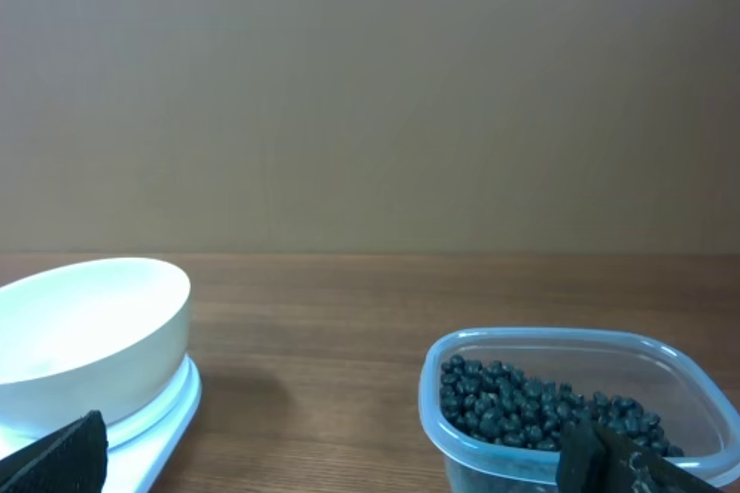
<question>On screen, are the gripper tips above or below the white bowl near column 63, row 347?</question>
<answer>below</answer>
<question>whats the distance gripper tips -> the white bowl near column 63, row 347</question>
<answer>37.2 centimeters</answer>
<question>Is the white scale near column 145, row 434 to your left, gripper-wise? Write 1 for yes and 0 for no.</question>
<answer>1</answer>
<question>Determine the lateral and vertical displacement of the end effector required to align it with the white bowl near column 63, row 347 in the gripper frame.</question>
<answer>left: 22.7 centimeters, down: 15.0 centimeters</answer>
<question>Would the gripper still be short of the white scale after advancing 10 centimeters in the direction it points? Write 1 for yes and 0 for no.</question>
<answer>1</answer>
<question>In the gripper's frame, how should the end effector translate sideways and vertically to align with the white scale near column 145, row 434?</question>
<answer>left: 13.4 centimeters, down: 16.7 centimeters</answer>
